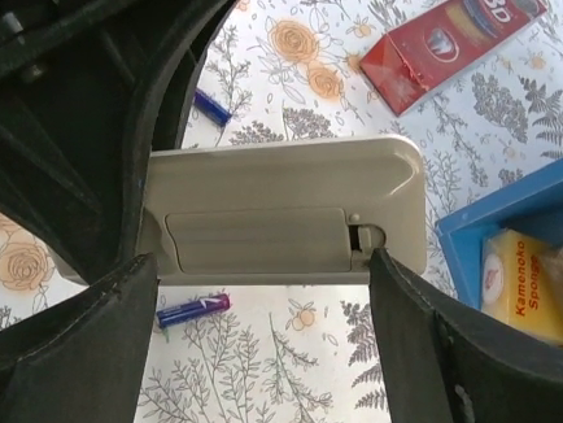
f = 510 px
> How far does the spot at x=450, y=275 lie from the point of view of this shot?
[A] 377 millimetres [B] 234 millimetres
A
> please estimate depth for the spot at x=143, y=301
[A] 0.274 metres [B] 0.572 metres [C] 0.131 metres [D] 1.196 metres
C
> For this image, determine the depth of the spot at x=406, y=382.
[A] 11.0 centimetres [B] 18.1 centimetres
A
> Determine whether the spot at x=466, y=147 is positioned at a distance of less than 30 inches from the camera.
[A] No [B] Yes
B
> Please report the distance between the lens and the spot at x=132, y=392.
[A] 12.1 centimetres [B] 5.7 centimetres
A
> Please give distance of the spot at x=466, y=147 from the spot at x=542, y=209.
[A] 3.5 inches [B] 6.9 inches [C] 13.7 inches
A
